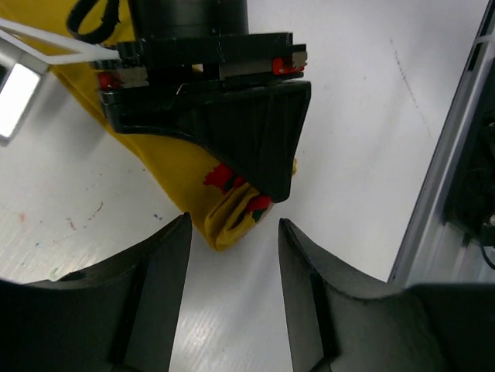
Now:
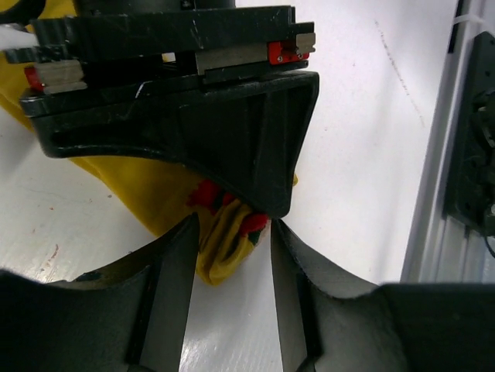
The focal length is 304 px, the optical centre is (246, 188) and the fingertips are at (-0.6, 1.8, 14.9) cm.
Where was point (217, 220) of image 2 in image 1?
[227, 198]
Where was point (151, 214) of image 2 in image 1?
[174, 187]
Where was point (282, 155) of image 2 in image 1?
[283, 147]
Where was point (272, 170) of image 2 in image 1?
[275, 160]
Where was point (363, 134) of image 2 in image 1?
[368, 138]
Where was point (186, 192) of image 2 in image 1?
[204, 173]
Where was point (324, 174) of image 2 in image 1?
[326, 170]
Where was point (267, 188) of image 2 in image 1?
[271, 174]
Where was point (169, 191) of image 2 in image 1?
[189, 170]
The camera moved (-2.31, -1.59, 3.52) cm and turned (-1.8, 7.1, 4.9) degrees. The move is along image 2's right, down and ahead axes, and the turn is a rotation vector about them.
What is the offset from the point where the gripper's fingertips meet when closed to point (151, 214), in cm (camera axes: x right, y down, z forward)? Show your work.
Same point in image 1: (174, 187)
Lens distortion: small
Without the rotation = (174, 187) rotated by (1.8, -7.1, -4.9) degrees = (133, 185)
Parallax in y = 185 − 214 = -29 px
Pixels from centre = 185 − 188 = -3 px
Depth = (focal length × move down − pixels from centre × move ahead) / parallax = (304 × (-1.59) − (-3) × 3.52) / (-29) = (-483.36 − (-10.56)) / (-29) = -472.8 / (-29) = 16.3 cm
Right of the camera = (x − centre x) × depth / focal length = (151 − 246) × 16.3 / 304 = -5.1 cm
Down from the camera = (y − centre y) × depth / focal length = (214 − 188) × 16.3 / 304 = 1.4 cm
Offset = (right, down, depth) − fingertips = (-5.1, 1.4, 16.3) − (-0.6, 1.8, 14.9) = (-4.5, -0.4, 1.4) cm
If I closed now, would that point be between the fingertips? maybe
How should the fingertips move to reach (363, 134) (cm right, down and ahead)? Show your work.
Same point in image 1: (368, 138)
Lens distortion: small
Without the rotation = (368, 138) rotated by (1.8, -7.1, -4.9) degrees = (322, 122)
Parallax in x = 322 − 363 = -41 px
Pixels from centre = 322 − 246 = 76 px
Depth = (focal length × move right − pixels from centre × move ahead) / parallax = (304 × (-2.31) − 76 × 3.52) / (-41) = (-702.24 − 267.52) / (-41) = -969.76 / (-41) = 23.7 cm
Right of the camera = (x − centre x) × depth / focal length = (363 − 246) × 23.7 / 304 = 9.1 cm
Down from the camera = (y − centre y) × depth / focal length = (134 − 188) × 23.7 / 304 = -4.2 cm
Offset = (right, down, depth) − fingertips = (9.1, -4.2, 23.7) − (-0.6, 1.8, 14.9) = (9.7, -6.0, 8.8) cm
If I closed now, would that point be between the fingertips? no
